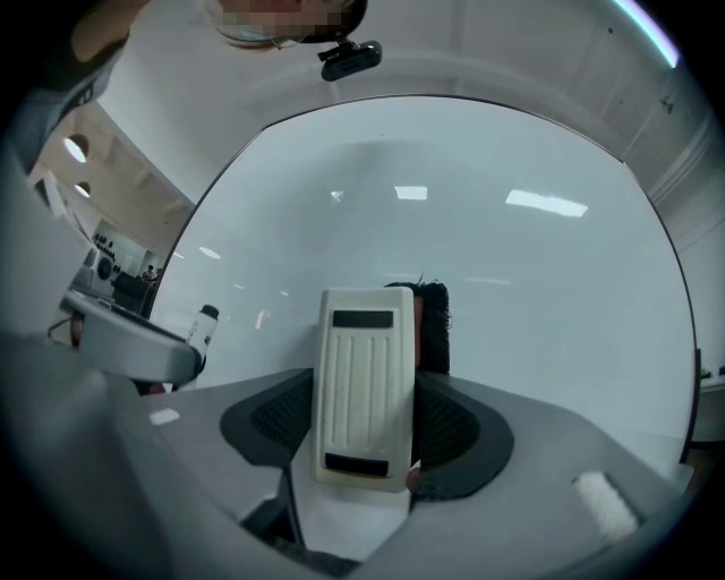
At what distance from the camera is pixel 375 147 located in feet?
0.639

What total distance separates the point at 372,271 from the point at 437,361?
8.1cm

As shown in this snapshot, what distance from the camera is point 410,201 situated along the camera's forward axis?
0.497 feet

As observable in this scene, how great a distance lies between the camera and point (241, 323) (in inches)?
5.74

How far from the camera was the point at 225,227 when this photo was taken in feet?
0.680

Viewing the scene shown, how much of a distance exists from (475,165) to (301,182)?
0.706ft

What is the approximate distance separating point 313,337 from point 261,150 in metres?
0.431

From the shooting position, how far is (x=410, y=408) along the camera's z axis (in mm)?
69

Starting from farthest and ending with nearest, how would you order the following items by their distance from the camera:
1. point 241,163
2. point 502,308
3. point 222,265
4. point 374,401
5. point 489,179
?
1. point 241,163
2. point 222,265
3. point 489,179
4. point 502,308
5. point 374,401

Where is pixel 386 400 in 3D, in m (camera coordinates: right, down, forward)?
(0.011, 0.053, 0.070)

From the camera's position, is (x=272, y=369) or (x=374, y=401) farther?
(x=272, y=369)

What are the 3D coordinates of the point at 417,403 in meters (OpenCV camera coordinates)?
(0.027, 0.059, 0.074)

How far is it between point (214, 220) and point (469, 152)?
0.398 meters

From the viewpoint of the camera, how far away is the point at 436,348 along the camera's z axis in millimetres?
94

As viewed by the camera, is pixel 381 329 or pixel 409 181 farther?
pixel 409 181

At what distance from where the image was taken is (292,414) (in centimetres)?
6.5

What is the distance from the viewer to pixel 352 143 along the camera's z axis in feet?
0.692

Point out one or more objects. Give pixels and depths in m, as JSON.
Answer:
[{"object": "eraser", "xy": [363, 380], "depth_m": 0.076}]
